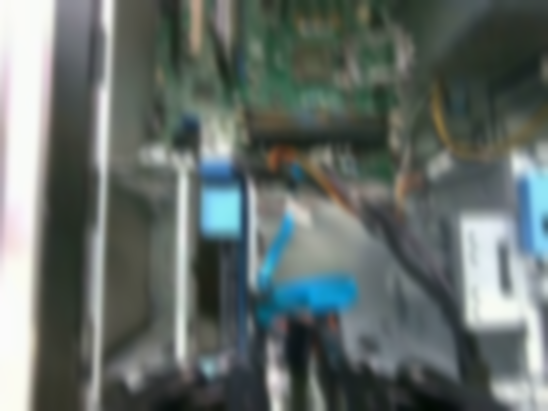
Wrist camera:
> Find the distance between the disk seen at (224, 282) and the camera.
Approx. 0.188 m
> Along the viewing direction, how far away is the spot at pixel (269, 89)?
Approx. 0.340 m
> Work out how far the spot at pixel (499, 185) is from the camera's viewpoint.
Approx. 0.204 m
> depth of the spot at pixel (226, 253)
Approx. 0.189 m
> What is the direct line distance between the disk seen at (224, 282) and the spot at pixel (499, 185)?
Approx. 0.174 m
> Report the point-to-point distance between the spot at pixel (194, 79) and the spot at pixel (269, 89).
Approx. 0.076 m
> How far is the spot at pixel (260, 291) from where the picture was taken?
Approx. 0.148 m
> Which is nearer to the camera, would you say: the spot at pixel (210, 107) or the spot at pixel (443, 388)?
The spot at pixel (443, 388)
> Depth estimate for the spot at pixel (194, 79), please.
Approx. 0.336 m
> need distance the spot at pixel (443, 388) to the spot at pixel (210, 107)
Approx. 0.302 m
